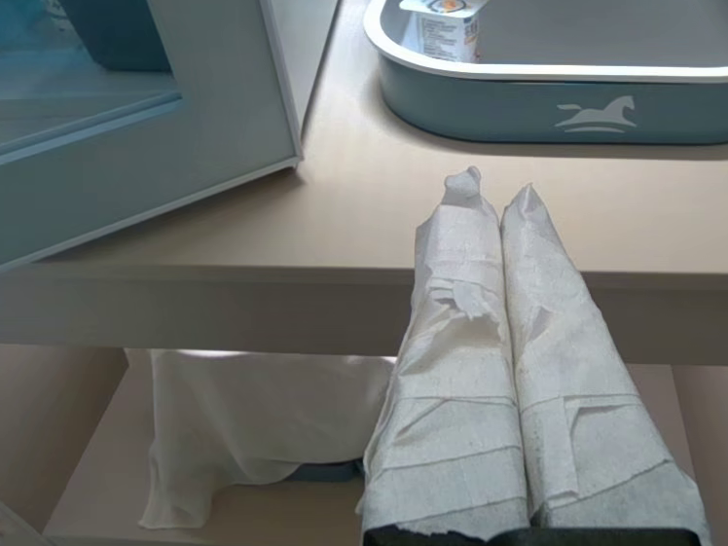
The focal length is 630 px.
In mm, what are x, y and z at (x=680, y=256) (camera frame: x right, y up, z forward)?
(192, 10, 362)

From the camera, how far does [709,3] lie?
579mm

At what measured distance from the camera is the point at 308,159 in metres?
0.47

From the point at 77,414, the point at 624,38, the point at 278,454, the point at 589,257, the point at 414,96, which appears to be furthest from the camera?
the point at 77,414

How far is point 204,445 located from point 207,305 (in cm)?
39.2

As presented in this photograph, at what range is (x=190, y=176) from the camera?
1.417ft

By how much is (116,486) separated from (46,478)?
3.21 inches

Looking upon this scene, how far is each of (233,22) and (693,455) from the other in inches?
28.90

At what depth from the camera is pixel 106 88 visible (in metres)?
0.47

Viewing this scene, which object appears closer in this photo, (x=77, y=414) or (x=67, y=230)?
(x=67, y=230)

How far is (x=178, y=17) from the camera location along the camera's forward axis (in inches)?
14.78

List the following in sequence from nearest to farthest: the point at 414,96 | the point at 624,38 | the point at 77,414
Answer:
the point at 414,96 < the point at 624,38 < the point at 77,414

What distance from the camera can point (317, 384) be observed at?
696 mm

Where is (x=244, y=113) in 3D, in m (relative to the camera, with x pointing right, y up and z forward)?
(-0.075, 0.103, 0.416)

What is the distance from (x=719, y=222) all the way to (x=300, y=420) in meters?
0.51

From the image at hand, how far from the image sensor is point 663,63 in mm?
520

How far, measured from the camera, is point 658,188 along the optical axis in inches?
16.00

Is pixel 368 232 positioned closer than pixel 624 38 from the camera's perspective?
Yes

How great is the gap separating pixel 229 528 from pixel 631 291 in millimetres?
626

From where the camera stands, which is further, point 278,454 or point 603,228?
point 278,454

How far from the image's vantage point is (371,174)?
0.45 metres

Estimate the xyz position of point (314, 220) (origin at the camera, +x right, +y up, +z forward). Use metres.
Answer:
(-0.031, 0.035, 0.426)

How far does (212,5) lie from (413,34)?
189 millimetres
